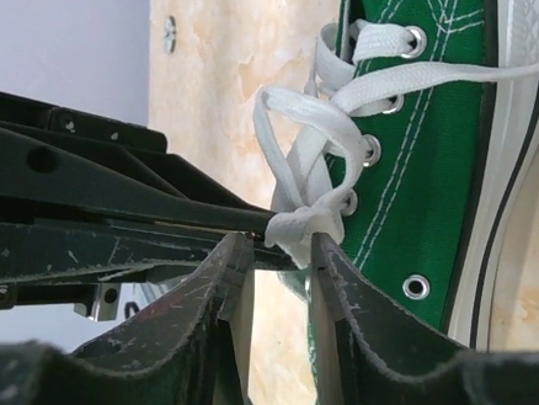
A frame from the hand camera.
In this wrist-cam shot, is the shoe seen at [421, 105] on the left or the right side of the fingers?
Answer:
right
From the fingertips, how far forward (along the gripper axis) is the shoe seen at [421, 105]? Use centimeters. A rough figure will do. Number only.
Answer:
3
